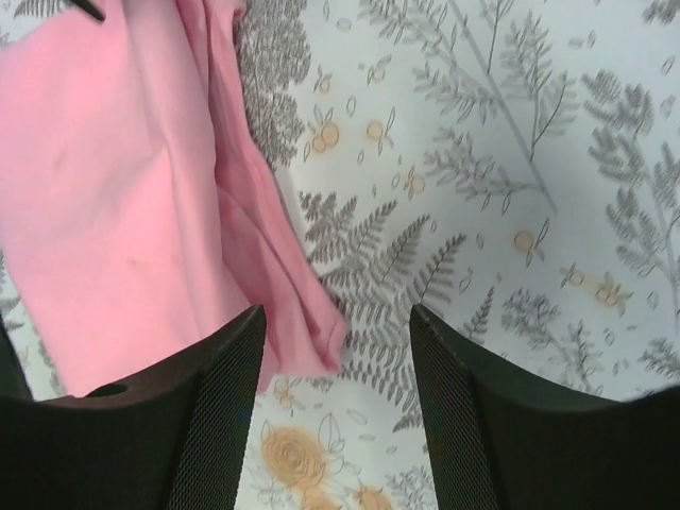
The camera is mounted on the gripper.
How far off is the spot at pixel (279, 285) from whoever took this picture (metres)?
I'd estimate 0.235 metres.
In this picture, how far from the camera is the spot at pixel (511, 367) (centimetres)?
Its depth is about 9.0 centimetres.
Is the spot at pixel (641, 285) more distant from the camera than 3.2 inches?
yes
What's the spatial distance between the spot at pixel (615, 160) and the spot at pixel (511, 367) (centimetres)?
Just about 13.0 centimetres.
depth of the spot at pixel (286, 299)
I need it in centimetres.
It's roughly 23.3 centimetres from the lens.
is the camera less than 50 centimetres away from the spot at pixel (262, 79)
yes
